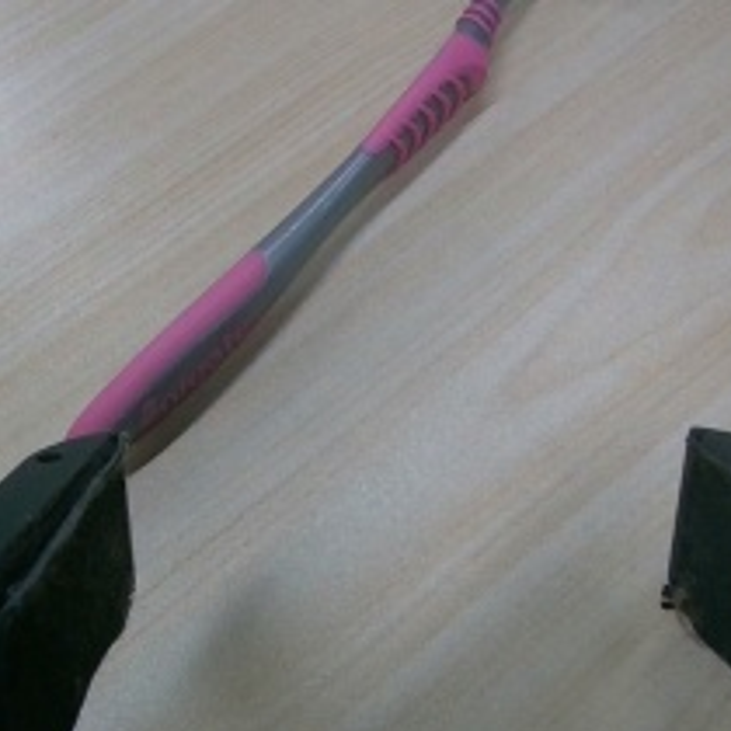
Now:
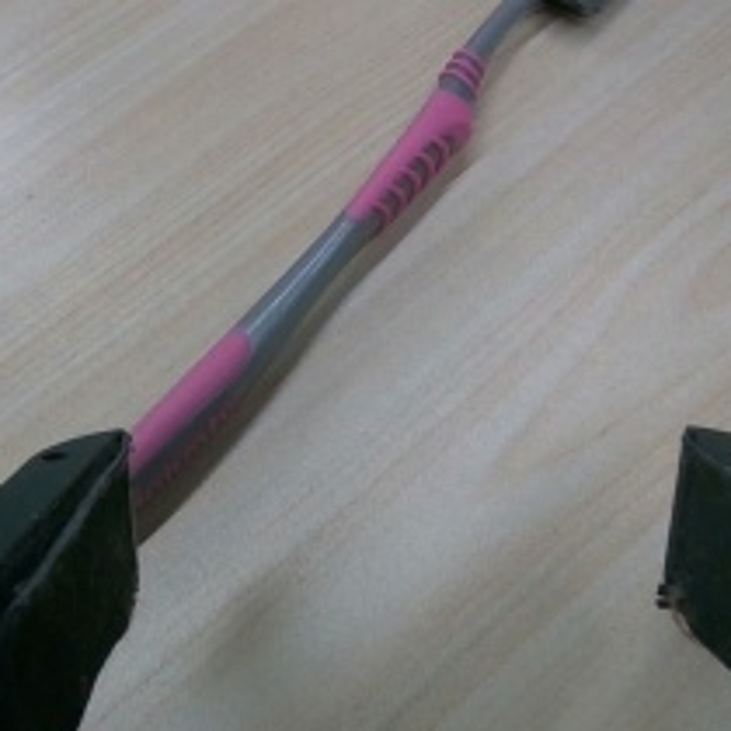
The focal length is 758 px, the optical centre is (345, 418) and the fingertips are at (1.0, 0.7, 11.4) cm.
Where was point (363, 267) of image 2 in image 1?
[377, 203]
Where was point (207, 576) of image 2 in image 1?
[216, 488]
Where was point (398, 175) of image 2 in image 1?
[414, 112]
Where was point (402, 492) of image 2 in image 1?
[411, 411]
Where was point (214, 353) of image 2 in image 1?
[230, 275]
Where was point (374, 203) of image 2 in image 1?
[389, 137]
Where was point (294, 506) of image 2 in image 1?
[306, 423]
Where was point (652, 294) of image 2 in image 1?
[662, 229]
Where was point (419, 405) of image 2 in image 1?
[430, 331]
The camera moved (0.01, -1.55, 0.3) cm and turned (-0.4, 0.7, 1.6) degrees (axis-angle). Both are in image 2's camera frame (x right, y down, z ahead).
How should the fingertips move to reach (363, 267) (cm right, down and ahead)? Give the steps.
In image 1: (377, 203)
Lens distortion: small
Without the rotation = (377, 203) rotated by (0.4, -0.7, -1.6) degrees = (362, 197)
Parallax in y = 197 - 267 = -70 px
Pixels from centre = 197 - 418 = -221 px
Depth = (focal length * move down - pixels from centre * move ahead) / parallax = (758 * (-1.55) - (-221) * 0.3) / (-70) = (-1174.9 - (-66.3)) / (-70) = -1108.6 / (-70) = 15.8 cm
Right of the camera = (x - centre x) * depth / focal length = (363 - 345) * 15.8 / 758 = 0.4 cm
Down from the camera = (y - centre y) * depth / focal length = (267 - 418) * 15.8 / 758 = -3.1 cm
Offset = (right, down, depth) - fingertips = (0.4, -3.1, 15.8) - (1.0, 0.7, 11.4) = (-0.6, -3.8, 4.4) cm
Between the fingers? no
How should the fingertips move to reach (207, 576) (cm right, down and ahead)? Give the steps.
In image 1: (216, 488)
Lens distortion: small
Without the rotation = (216, 488) rotated by (0.4, -0.7, -1.6) degrees = (208, 487)
Parallax in y = 487 - 576 = -89 px
Pixels from centre = 487 - 418 = 69 px
Depth = (focal length * move down - pixels from centre * move ahead) / parallax = (758 * (-1.55) - 69 * 0.3) / (-89) = (-1174.9 - 20.7) / (-89) = -1195.6 / (-89) = 13.4 cm
Right of the camera = (x - centre x) * depth / focal length = (207 - 345) * 13.4 / 758 = -2.4 cm
Down from the camera = (y - centre y) * depth / focal length = (576 - 418) * 13.4 / 758 = 2.8 cm
Offset = (right, down, depth) - fingertips = (-2.4, 2.8, 13.4) - (1.0, 0.7, 11.4) = (-3.4, 2.1, 2.0) cm
Between the fingers? no
